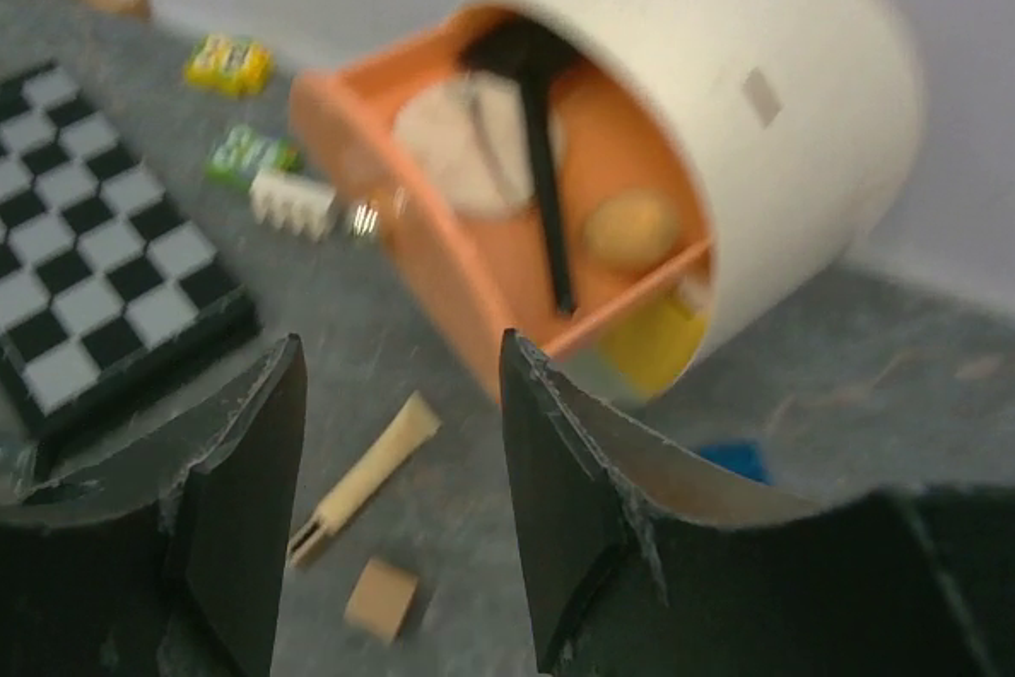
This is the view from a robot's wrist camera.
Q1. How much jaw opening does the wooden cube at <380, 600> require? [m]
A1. 0.031

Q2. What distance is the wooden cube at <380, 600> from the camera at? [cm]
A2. 39.8

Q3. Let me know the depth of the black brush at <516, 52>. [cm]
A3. 39.9

